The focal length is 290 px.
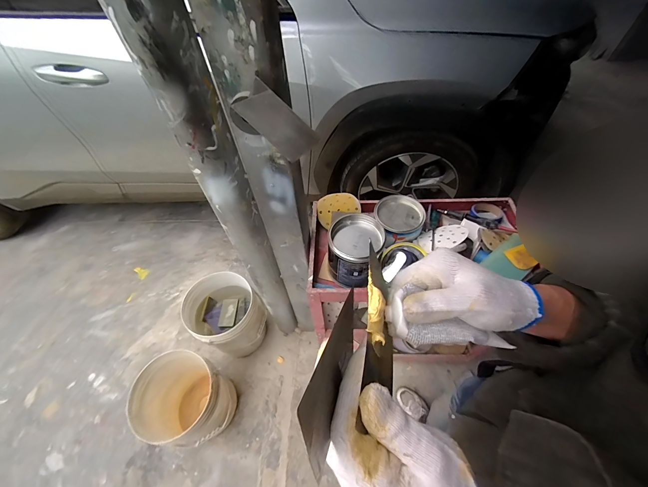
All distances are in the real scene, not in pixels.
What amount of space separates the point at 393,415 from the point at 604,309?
0.815 ft

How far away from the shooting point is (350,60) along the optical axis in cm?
116.2

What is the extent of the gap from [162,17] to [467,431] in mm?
704

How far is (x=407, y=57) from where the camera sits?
1.080 meters

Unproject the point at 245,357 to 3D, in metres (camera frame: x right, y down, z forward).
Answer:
(-0.396, 0.576, 1.458)

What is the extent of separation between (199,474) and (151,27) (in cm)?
147.1

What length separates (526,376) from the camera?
37.8 centimetres

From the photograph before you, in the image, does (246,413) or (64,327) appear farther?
(64,327)

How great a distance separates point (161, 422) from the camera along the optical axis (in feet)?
3.932

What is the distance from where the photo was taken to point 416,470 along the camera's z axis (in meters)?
0.179

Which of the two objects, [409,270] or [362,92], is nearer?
[409,270]

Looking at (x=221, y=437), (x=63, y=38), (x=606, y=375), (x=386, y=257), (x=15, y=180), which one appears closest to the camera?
(x=606, y=375)

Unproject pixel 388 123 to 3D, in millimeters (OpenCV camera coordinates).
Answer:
(254, -474, 1139)

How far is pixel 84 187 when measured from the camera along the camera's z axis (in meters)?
1.474

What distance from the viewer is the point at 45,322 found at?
59.94 inches

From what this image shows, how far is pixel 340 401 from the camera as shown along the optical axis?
191mm

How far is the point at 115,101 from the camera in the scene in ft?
3.671

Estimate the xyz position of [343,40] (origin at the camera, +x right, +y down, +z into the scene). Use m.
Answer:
(0.072, -0.761, 1.081)

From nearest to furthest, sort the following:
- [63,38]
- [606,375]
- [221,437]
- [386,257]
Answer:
1. [606,375]
2. [386,257]
3. [63,38]
4. [221,437]

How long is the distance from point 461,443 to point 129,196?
1.725m

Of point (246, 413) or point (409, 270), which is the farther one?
point (246, 413)

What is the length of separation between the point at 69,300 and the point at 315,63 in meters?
1.785

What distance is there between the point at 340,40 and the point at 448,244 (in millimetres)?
869
